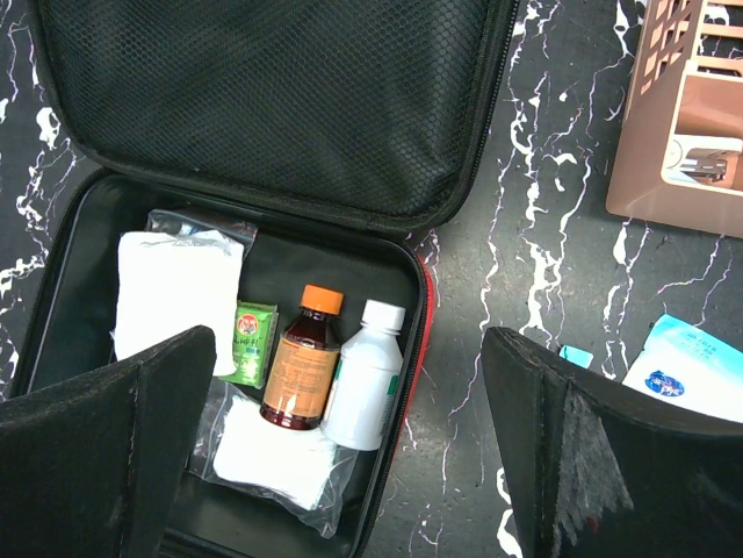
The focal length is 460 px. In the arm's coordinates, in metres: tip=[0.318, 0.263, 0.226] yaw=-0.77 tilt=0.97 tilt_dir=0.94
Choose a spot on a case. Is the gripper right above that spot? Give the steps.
Case: at (326, 122)
Spot straight below the gripper: (403, 325)
Offset right in the image ≈ -0.031 m
Offset up in the image ≈ 0.108 m
Image right, in the arm's axes = (cos(yaw), sin(yaw)) = (cos(-0.77), sin(-0.77)) = (0.718, -0.696)
Image up, in the arm's axes = (-sin(yaw), cos(yaw)) = (0.696, 0.718)
Move = offset right × image right + offset up × image up = -0.031 × (0.718, -0.696) + 0.108 × (0.696, 0.718) = (0.053, 0.099) m
Goal = tip + move = (0.318, 0.263) + (0.053, 0.099) = (0.371, 0.362) m
Distance to move = √(0.053² + 0.099²) = 0.112 m
Lined up (within 0.02 m)? 0.112 ≥ 0.02, so no
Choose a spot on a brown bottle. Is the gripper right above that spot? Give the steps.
Brown bottle: at (297, 388)
Spot straight below the gripper: (403, 325)
Offset right in the image ≈ -0.071 m
Offset up in the image ≈ -0.043 m
Image right, in the arm's axes = (cos(yaw), sin(yaw)) = (cos(-0.77), sin(-0.77)) = (0.718, -0.696)
Image up, in the arm's axes = (-sin(yaw), cos(yaw)) = (0.696, 0.718)
Move = offset right × image right + offset up × image up = -0.071 × (0.718, -0.696) + (-0.043) × (0.696, 0.718) = (-0.081, 0.019) m
Goal = tip + move = (0.318, 0.263) + (-0.081, 0.019) = (0.237, 0.282) m
Distance to move = √((-0.081)² + 0.019²) = 0.083 m
Lined up (within 0.02 m)? 0.083 ≥ 0.02, so no
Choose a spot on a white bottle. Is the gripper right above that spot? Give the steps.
White bottle: at (367, 372)
Spot straight below the gripper: (403, 325)
Offset right in the image ≈ -0.022 m
Offset up in the image ≈ -0.031 m
Image right, in the arm's axes = (cos(yaw), sin(yaw)) = (cos(-0.77), sin(-0.77)) = (0.718, -0.696)
Image up, in the arm's axes = (-sin(yaw), cos(yaw)) = (0.696, 0.718)
Move = offset right × image right + offset up × image up = -0.022 × (0.718, -0.696) + (-0.031) × (0.696, 0.718) = (-0.037, -0.007) m
Goal = tip + move = (0.318, 0.263) + (-0.037, -0.007) = (0.281, 0.256) m
Distance to move = √((-0.037)² + (-0.007)²) = 0.038 m
Lined up (within 0.02 m)? 0.038 ≥ 0.02, so no
